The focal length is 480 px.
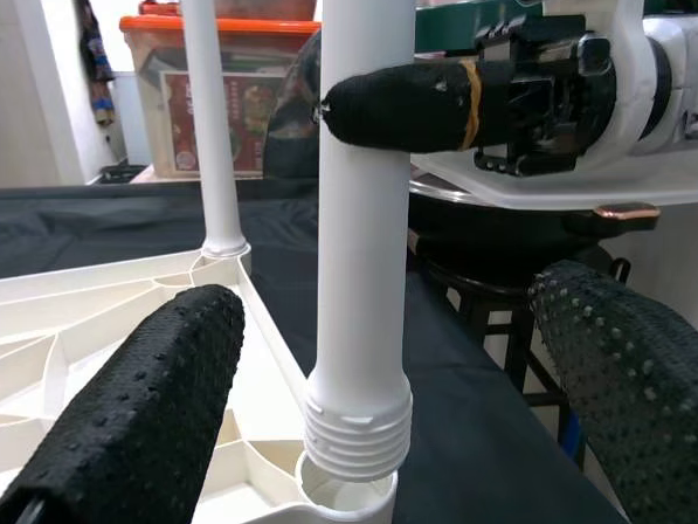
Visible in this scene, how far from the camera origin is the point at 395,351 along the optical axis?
19.7 centimetres

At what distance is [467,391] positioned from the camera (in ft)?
1.183

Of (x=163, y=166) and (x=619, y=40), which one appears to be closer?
(x=619, y=40)

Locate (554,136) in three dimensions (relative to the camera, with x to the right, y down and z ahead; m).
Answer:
(0.078, -0.048, 0.178)

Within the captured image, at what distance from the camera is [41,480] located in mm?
54

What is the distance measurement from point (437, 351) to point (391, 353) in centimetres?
22.2

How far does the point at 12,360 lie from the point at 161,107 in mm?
552

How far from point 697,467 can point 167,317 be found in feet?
0.260

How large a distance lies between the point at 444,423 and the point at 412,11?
26.9 centimetres

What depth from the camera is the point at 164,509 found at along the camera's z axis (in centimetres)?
6.5

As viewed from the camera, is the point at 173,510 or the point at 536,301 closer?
the point at 173,510

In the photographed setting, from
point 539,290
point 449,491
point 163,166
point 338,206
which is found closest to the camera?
point 539,290

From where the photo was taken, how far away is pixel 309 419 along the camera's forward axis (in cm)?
20.3

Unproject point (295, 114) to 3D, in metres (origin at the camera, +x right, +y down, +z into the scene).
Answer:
(-0.092, -0.254, 0.814)

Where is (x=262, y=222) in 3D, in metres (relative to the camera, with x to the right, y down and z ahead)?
(-0.120, -0.054, 0.665)

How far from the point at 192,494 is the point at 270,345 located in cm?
29.4

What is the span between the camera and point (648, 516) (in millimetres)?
68

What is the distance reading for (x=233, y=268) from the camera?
1.522 ft

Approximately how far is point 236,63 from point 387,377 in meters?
0.720

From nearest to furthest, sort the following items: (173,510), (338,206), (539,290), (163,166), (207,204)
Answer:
(173,510)
(539,290)
(338,206)
(207,204)
(163,166)

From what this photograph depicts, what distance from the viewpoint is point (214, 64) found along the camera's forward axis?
1.390 feet

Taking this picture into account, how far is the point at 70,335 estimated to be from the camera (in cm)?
36.0
